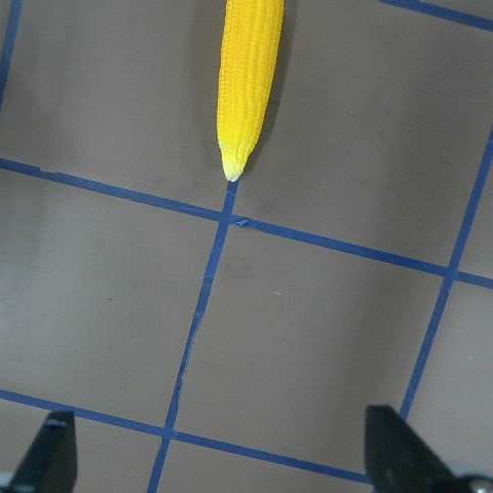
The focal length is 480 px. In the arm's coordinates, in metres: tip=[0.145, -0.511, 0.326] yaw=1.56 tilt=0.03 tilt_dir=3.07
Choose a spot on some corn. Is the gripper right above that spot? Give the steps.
Corn: at (251, 73)
Going straight down, the gripper lands at: (196, 281)
Offset right in the picture ~ 0.051 m
Offset up in the picture ~ 0.190 m
Picture right, in the arm's axes = (cos(yaw), sin(yaw)) = (cos(1.56), sin(1.56)) = (0.011, 1.000)
Picture up, in the arm's axes = (-sin(yaw), cos(yaw)) = (-1.000, 0.011)
Move = offset right * picture right + offset up * picture up = 0.051 * (0.011, 1.000) + 0.190 * (-1.000, 0.011) = (-0.189, 0.053) m
Goal = tip + move = (0.145, -0.511) + (-0.189, 0.053) = (-0.044, -0.458) m
Distance to move = sqrt((-0.189)**2 + 0.053**2) = 0.196 m
Lined up (within 0.02 m)? 0.196 >= 0.02, so no
